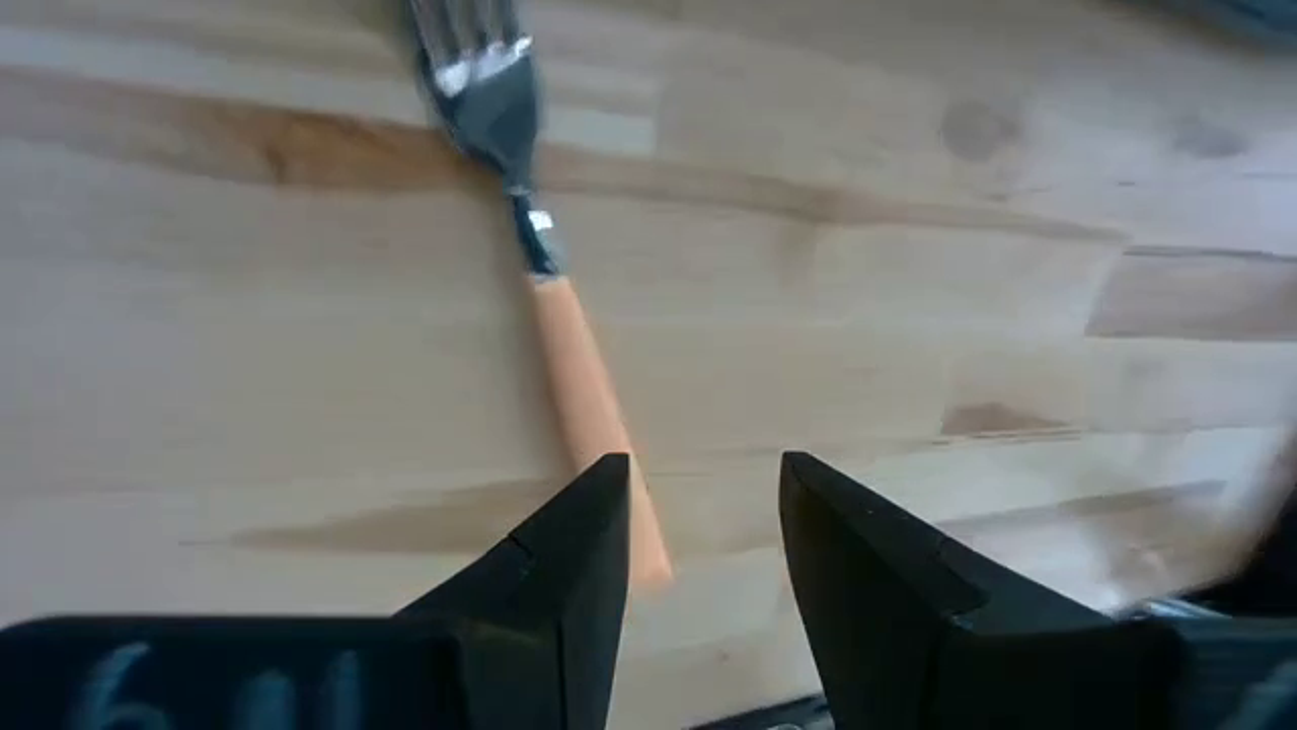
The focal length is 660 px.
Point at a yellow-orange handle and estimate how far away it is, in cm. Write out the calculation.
Location: (596, 436)
Edge pixels: (568, 441), (622, 423)
Apparent span = √((622 - 568)² + (441 - 423)²) = 57 px
Actual span ≈ 1.7 cm
Depth = focal length · actual span / apparent span = 660 · 1.7 / 57 = 19.7 cm
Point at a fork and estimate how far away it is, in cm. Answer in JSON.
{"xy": [475, 47], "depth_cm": 14.2}
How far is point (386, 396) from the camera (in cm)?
16.9
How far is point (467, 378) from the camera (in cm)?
17.6
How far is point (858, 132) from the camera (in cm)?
19.0
